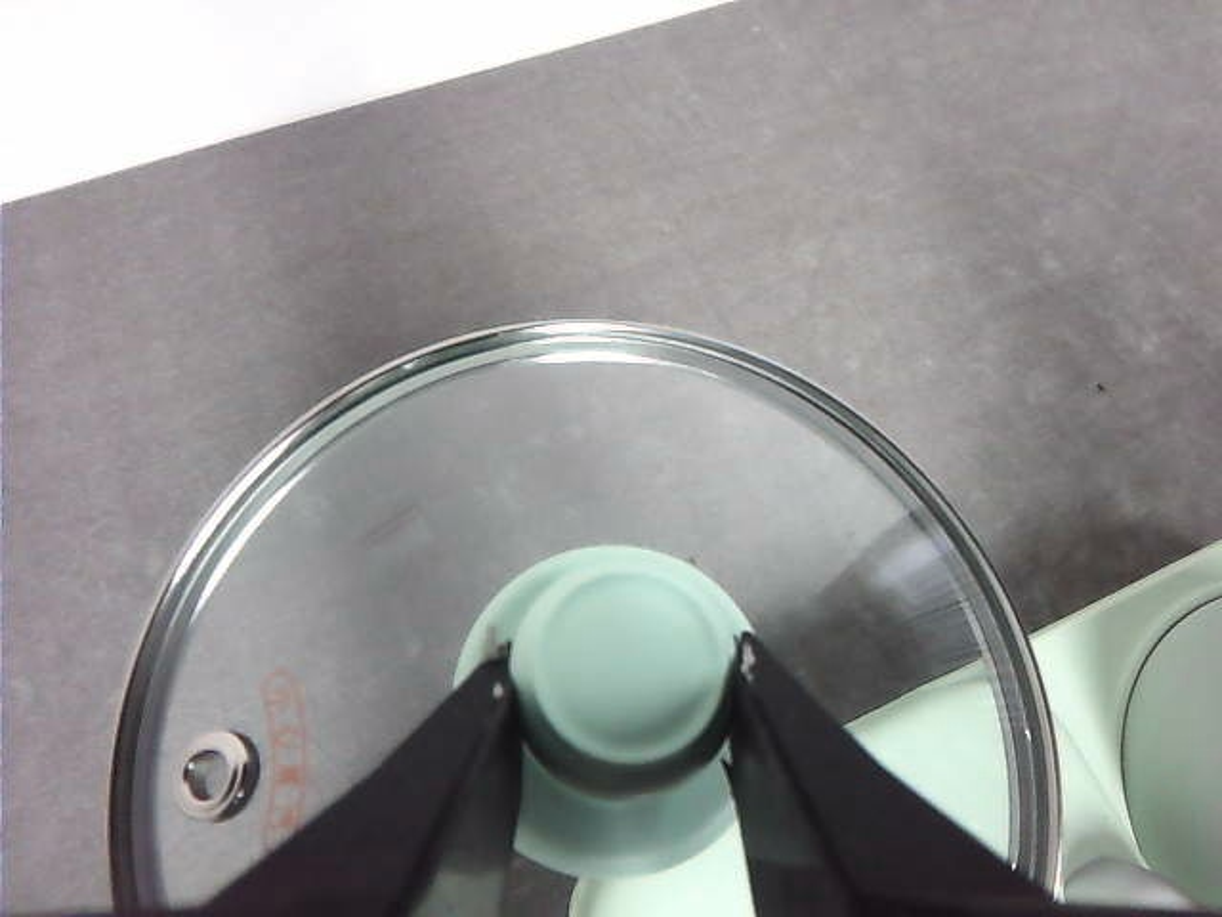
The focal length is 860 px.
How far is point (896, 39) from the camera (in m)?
0.50
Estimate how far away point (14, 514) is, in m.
0.36
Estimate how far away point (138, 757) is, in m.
0.14
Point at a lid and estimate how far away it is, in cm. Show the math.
Position in the image: (325, 600)
Edges: (154, 618), (1003, 598)
Apparent size = √((1003 - 154)² + (618 - 598)²) = 849 px
Physical size ≈ 14.8 cm
Depth = focal length × physical size / apparent size = 860 × 14.8 / 849 = 15.0 cm
